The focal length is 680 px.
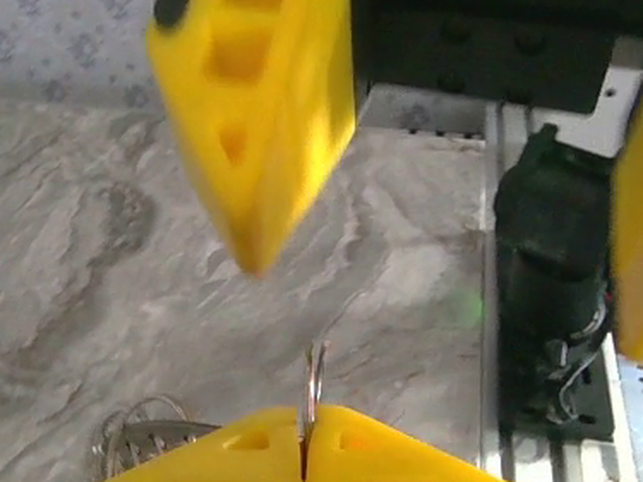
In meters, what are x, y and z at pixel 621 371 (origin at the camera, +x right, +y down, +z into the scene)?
(0.204, 0.088, 0.472)

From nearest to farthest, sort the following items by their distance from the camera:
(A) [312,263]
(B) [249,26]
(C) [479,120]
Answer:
(B) [249,26]
(A) [312,263]
(C) [479,120]

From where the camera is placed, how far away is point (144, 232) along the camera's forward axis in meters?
0.589

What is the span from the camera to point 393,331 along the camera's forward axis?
50.0 cm

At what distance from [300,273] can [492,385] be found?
0.171m

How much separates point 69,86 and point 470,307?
604 mm

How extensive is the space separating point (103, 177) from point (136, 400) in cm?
27.4

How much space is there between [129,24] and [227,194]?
0.757 metres

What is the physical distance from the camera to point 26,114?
75.2 cm

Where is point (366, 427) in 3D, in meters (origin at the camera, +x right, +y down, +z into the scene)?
(0.005, 0.023, 0.084)

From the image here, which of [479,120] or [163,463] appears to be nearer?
[163,463]

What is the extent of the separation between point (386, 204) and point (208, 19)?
517mm

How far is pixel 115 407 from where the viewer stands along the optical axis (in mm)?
454

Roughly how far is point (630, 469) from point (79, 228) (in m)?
0.461

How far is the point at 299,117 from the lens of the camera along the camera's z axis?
0.105 meters

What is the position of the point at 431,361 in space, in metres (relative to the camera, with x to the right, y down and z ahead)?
(0.076, 0.083, 0.481)

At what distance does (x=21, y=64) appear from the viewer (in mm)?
837

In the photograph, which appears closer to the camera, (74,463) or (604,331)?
(74,463)

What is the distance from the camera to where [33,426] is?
44.3 cm

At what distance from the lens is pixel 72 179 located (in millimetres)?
651

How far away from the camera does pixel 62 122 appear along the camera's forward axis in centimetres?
73.2

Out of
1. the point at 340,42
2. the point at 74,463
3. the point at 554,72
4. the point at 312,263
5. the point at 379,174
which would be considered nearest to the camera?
the point at 340,42

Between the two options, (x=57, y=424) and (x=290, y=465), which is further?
(x=57, y=424)
